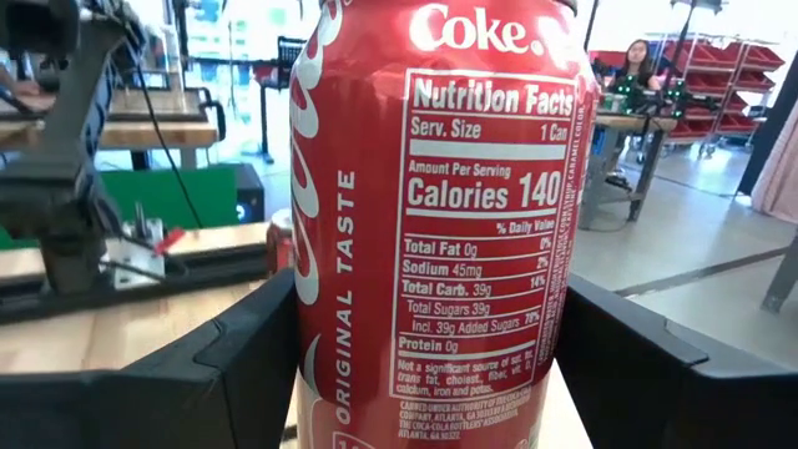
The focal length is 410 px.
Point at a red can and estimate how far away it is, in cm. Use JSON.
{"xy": [444, 87], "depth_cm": 6.1}
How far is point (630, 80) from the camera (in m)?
3.19
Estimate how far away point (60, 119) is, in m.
0.43
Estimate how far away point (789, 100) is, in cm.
353.4
